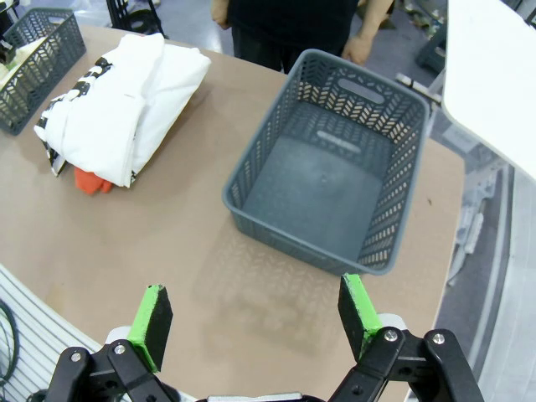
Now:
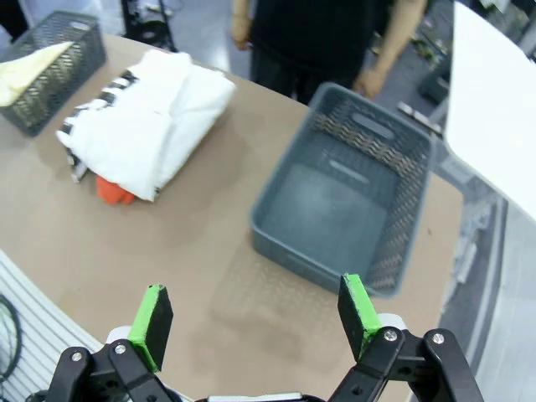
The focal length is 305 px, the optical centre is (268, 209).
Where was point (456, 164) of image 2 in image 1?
[459, 133]
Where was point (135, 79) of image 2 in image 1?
[109, 65]
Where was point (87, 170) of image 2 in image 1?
[65, 162]
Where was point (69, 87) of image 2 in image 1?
[49, 82]
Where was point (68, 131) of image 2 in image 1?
[43, 125]
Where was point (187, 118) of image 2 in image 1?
[160, 98]
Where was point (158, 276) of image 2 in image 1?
[140, 265]
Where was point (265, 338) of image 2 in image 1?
[255, 323]
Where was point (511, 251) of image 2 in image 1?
[519, 221]
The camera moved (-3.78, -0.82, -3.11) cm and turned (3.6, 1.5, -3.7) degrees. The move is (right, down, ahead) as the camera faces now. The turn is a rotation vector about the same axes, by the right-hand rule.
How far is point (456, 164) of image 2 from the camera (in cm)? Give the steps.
In image 1: (459, 133)
Lens distortion: too large to triangulate
Depth ≈ 166.1 cm
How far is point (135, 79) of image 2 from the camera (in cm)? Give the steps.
In image 1: (109, 65)
Lens distortion: too large to triangulate
Depth ≈ 49.8 cm
